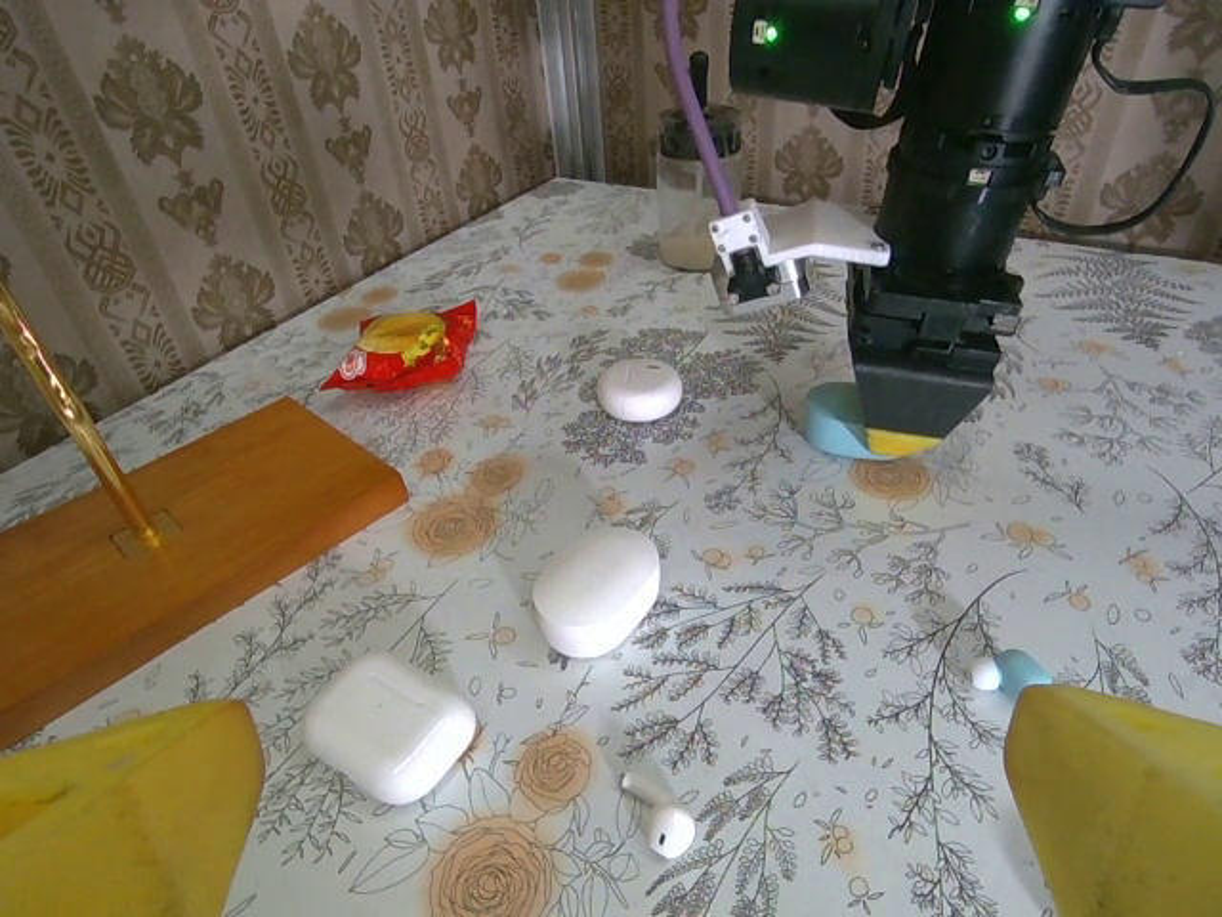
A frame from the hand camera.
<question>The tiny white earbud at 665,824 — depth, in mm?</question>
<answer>233 millimeters</answer>
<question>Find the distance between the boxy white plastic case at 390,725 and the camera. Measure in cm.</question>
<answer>25.6 centimeters</answer>
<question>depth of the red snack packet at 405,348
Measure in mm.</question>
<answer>460 millimeters</answer>
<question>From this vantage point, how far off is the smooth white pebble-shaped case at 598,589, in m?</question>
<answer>0.293 meters</answer>
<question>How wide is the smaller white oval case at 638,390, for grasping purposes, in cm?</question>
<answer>4.8 centimeters</answer>
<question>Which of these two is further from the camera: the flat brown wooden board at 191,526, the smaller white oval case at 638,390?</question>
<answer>the smaller white oval case</answer>
